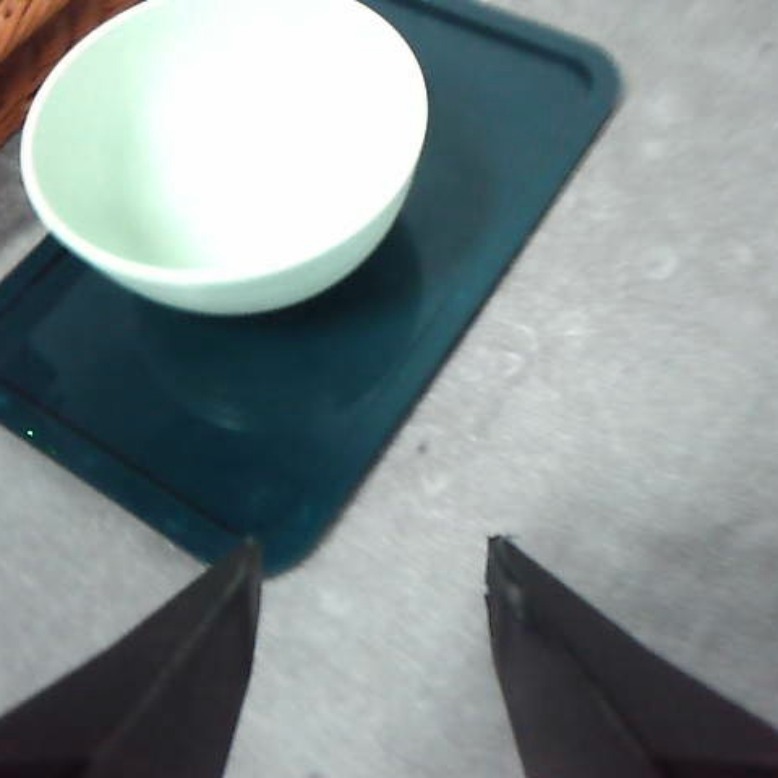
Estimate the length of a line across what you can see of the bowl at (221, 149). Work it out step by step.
Actual size ≈ 12.7 cm
Edge pixels: (21, 157), (418, 157)
Size in pixels = 418 - 21 = 397 px
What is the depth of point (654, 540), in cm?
23.7
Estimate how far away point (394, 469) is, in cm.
25.2
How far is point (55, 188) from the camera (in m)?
0.243
